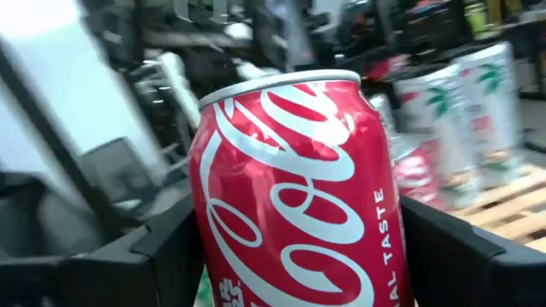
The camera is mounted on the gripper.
<question>Estimate how far from the lens the surface at <110, 239> is. Answer in centimeters.</question>
<answer>59.3 cm.</answer>
<question>In this image, is the surface at <164, 246> over 4 cm away from the camera?</question>
<answer>Yes.</answer>
<question>What's the camera's distance to the surface at <118, 170> in centimeters?</question>
<answer>278.7 cm.</answer>
<question>What is the distance between the camera and the surface at <26, 13> in centimeters?</question>
<answer>272.4 cm.</answer>
<question>So is the surface at <280, 120> further from the camera than 13 cm, would you say?</question>
<answer>No.</answer>
<question>Is the surface at <456, 230> more in the foreground than the surface at <94, 139>?</question>
<answer>Yes.</answer>
